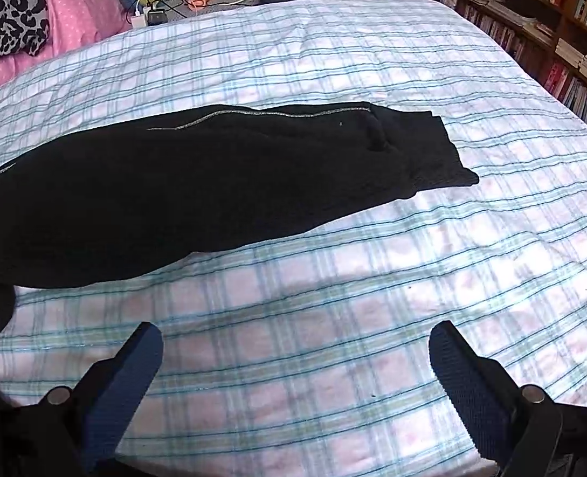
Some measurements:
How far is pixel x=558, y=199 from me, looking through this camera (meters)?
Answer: I'd say 0.216 m.
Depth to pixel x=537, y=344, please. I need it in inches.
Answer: Depth: 6.1 in.
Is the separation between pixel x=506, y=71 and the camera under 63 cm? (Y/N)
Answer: Y.
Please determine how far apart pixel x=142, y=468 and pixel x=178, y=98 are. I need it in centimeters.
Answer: Roughly 31.0 cm.
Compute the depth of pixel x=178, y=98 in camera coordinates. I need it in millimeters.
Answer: 297 mm from the camera.
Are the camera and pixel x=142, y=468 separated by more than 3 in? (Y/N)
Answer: Y.
